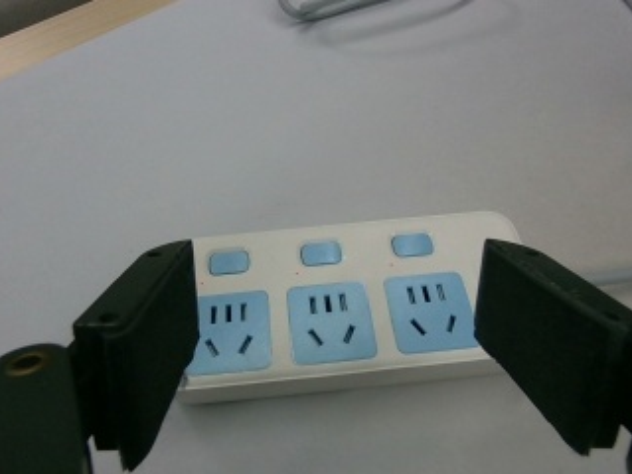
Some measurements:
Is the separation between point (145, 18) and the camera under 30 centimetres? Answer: No
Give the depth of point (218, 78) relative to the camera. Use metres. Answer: Approx. 0.313 metres
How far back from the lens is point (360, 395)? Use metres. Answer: Approx. 0.193 metres
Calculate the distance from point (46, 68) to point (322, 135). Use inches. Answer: Approx. 8.8 inches
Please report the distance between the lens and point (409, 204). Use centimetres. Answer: Approx. 25.0 centimetres
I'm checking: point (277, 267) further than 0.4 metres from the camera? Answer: No
